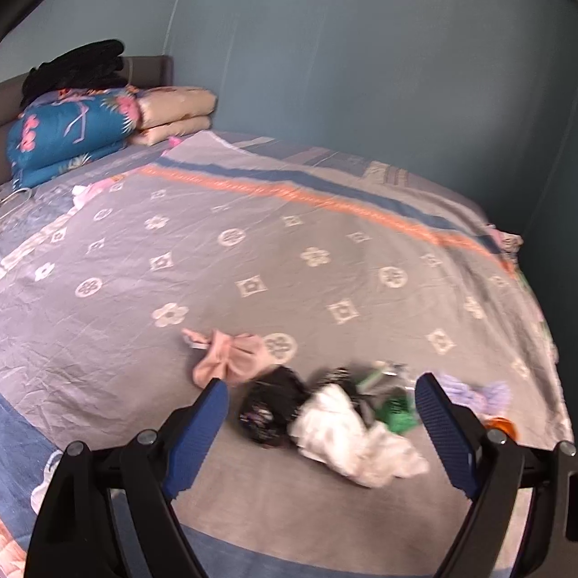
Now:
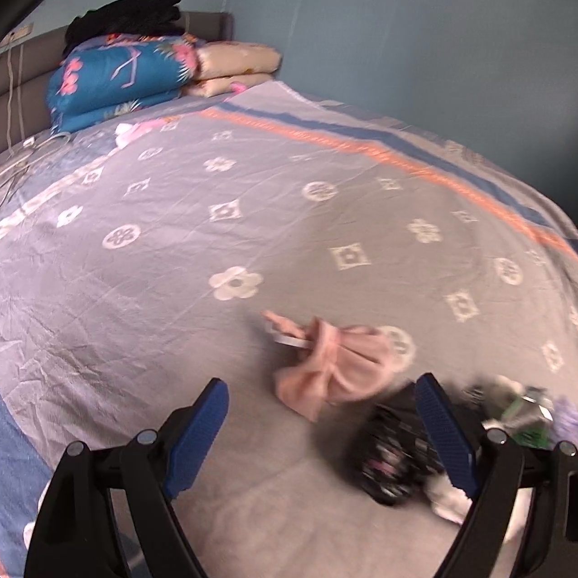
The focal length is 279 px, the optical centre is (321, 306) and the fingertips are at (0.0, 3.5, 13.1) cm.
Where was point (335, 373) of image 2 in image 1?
[229, 364]
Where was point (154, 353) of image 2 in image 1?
[119, 364]
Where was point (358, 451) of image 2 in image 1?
[241, 410]
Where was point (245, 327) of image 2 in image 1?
[176, 342]
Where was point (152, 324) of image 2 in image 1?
[117, 347]
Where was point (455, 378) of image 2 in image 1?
[330, 365]
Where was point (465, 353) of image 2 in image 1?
[343, 346]
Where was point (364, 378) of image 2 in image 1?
[247, 365]
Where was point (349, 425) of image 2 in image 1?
[240, 397]
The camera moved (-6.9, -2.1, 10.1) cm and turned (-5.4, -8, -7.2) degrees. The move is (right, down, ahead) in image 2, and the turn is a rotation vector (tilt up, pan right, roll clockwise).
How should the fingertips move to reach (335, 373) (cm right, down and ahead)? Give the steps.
Match in image 1: (229, 364)
Lens distortion: too large to triangulate
Depth by eye ≈ 18.1 cm
Right of the camera ≈ 0.9 cm
Down from the camera ≈ 4.5 cm
From the fingertips = (right, down, depth) − fingertips = (0.9, 4.5, 18.1) − (0.0, 3.5, 13.1) = (0.9, 1.0, 5.0) cm
Would the fingertips close on that exact spot? no
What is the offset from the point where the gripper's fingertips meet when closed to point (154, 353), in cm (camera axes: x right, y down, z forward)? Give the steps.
Match in image 1: (119, 364)
Lens distortion: too large to triangulate
Depth by eye ≈ 18.1 cm
Right of the camera ≈ -12.6 cm
Down from the camera ≈ 3.6 cm
From the fingertips = (right, down, depth) − fingertips = (-12.6, 3.6, 18.1) − (0.0, 3.5, 13.1) = (-12.6, 0.1, 5.0) cm
Would the fingertips close on that exact spot? no
